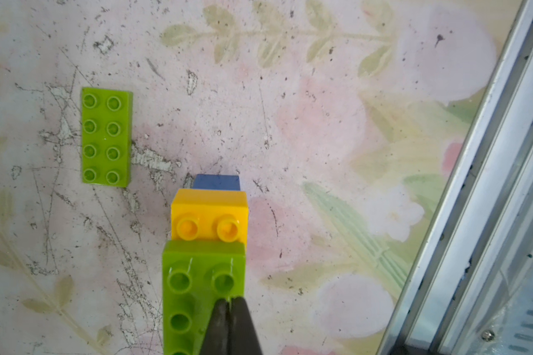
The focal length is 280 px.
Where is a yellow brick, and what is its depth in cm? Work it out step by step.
Pixel: (209, 212)
Opposite edges: (171, 213), (248, 218)
Span in the image = sqrt((248 - 171)**2 + (218 - 213)**2) = 77 px
Physical span ~ 3.1 cm
Depth = focal length * physical span / span in the image = 280 * 3.1 / 77 = 11.3 cm
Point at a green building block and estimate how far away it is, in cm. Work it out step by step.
Pixel: (106, 112)
Opposite edges: (104, 184), (107, 89)
Span in the image = sqrt((107 - 104)**2 + (184 - 89)**2) = 95 px
Physical span ~ 6.2 cm
Depth = focal length * physical span / span in the image = 280 * 6.2 / 95 = 18.3 cm
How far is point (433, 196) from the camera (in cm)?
21.5
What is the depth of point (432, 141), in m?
0.207
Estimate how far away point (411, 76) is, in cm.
19.7
